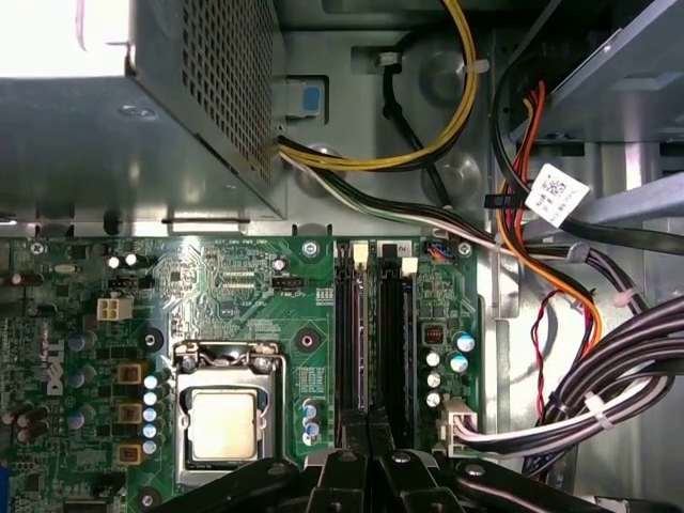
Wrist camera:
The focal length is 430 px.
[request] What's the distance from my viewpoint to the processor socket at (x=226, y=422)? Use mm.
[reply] 192mm
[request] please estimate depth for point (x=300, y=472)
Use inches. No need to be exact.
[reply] 4in
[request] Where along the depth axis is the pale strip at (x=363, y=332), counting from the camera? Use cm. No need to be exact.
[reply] 19cm
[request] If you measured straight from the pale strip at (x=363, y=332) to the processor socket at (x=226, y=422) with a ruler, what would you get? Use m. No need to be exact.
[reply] 0.07m
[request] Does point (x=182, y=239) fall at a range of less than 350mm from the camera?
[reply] yes
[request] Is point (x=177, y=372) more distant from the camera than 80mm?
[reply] yes
